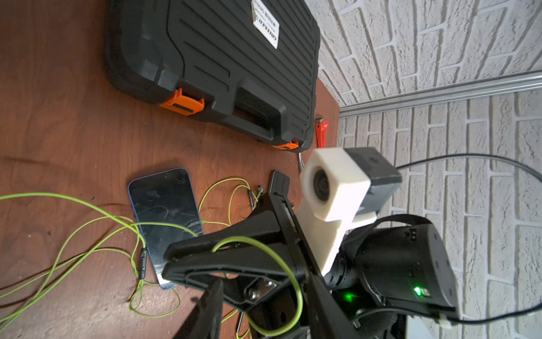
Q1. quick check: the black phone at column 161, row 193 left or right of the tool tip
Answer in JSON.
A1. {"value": "left"}

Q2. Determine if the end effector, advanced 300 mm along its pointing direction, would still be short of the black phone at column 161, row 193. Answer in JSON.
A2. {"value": false}

